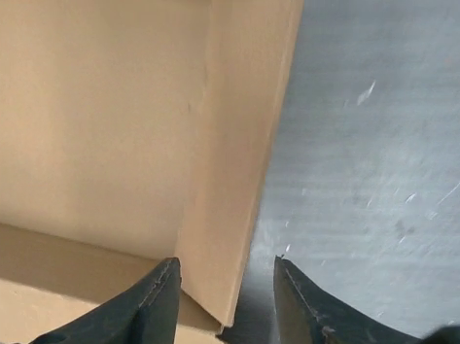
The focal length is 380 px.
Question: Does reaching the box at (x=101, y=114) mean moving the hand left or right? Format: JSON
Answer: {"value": "left"}

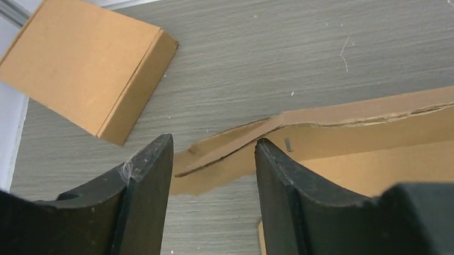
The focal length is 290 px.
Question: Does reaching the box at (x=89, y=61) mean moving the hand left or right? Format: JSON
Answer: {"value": "left"}

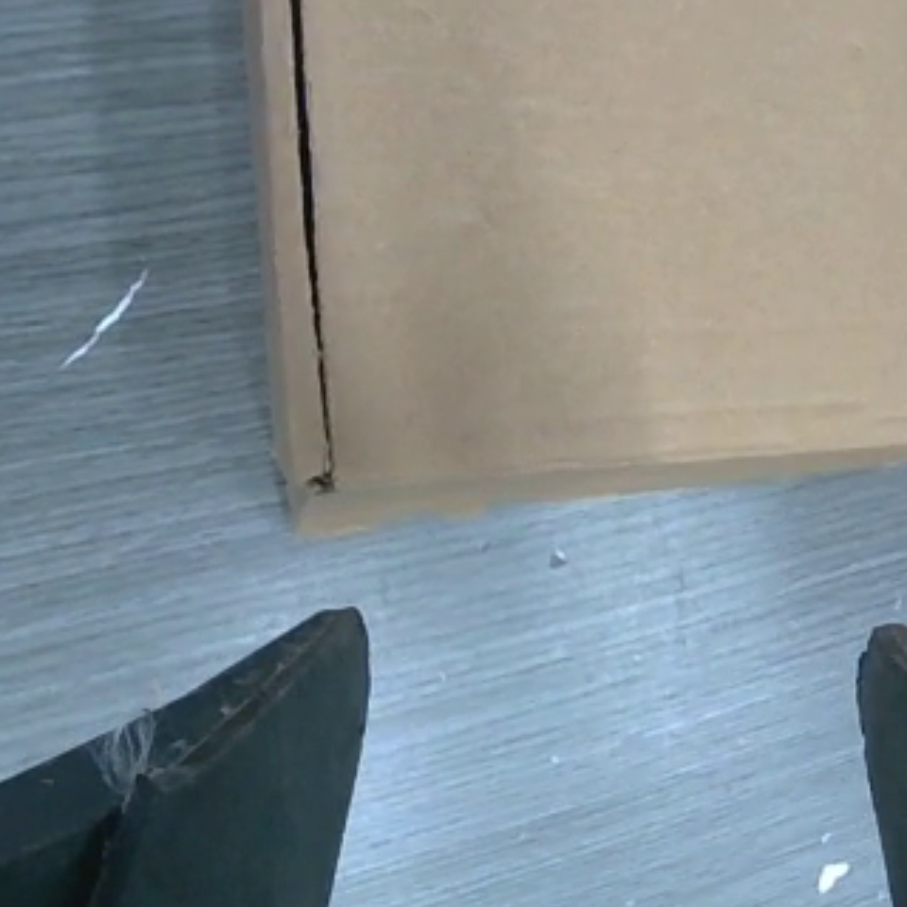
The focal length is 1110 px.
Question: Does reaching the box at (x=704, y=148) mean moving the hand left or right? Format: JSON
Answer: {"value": "right"}

